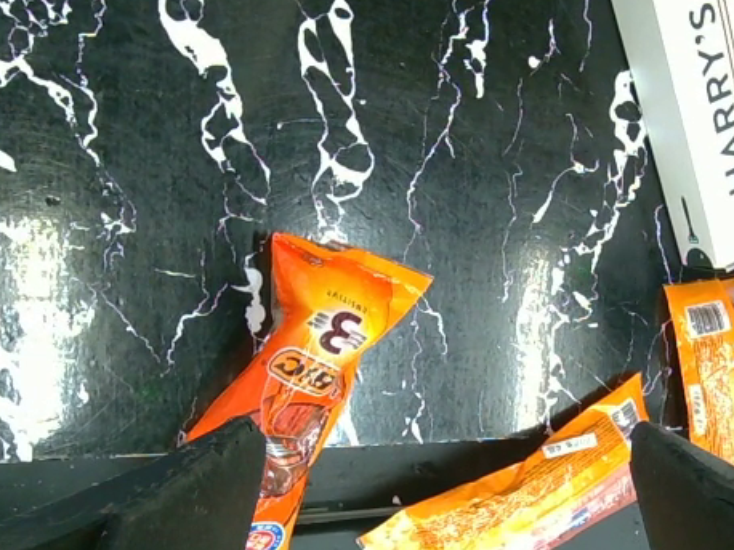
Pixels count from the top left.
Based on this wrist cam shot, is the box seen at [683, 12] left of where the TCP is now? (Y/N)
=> N
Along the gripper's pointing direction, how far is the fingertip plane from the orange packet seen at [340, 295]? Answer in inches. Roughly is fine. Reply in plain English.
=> In the pointing direction, the distance still to close between the jaws and the orange packet seen at [340, 295] is 4 in.
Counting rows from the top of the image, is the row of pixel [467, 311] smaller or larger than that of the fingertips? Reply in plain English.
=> The row number is smaller for pixel [467, 311].
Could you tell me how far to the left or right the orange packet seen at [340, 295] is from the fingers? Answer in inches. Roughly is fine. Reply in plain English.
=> The arm's lateral step to align the jaws with the orange packet seen at [340, 295] is 2 in to the left.
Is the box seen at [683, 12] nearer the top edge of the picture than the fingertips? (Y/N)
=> Y.
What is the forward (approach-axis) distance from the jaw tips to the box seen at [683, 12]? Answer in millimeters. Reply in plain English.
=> The remaining forward travel before the fingers are even with the box seen at [683, 12] is 241 mm.
